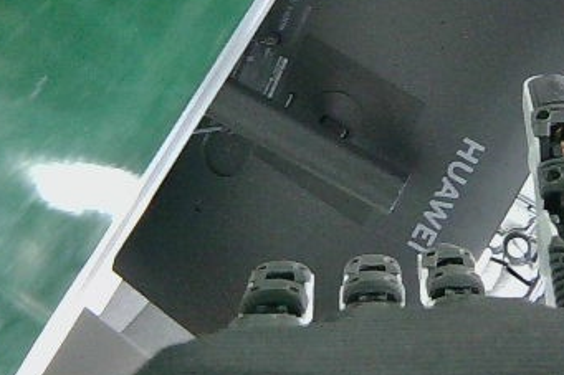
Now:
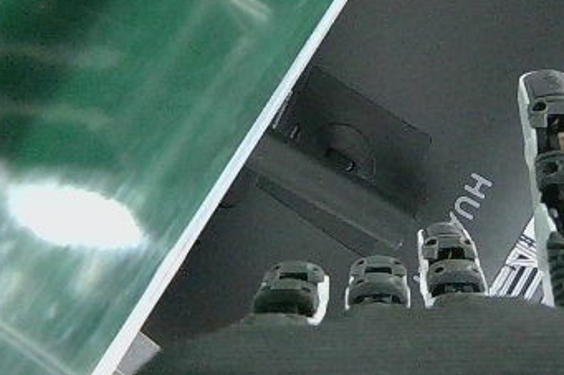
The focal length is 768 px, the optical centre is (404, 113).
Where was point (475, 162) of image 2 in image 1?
[468, 126]
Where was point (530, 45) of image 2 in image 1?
[520, 6]
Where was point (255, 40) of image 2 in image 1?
out of view
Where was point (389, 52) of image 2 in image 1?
[380, 17]
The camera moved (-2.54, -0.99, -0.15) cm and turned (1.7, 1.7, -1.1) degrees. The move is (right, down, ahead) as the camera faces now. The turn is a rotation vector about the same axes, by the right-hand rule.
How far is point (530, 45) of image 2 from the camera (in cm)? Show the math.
Match in image 1: (520, 6)
Lens distortion: small
With the camera's turn undone = (520, 6) rotated by (-1.7, -1.7, 1.1) degrees = (498, 32)
Shift in x = 498 - 530 = -32 px
Pixels from centre = 498 - 404 = 94 px
Depth = (focal length * move right - pixels from centre * move ahead) / shift = (768 * (-2.54) - 94 * (-0.15)) / (-32) = (-1950.72 - (-14.1)) / (-32) = -1936.62 / (-32) = 60.5 cm
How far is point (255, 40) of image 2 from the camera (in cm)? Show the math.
Match in image 1: out of view, so can't triangulate
Depth: about 22.3 cm
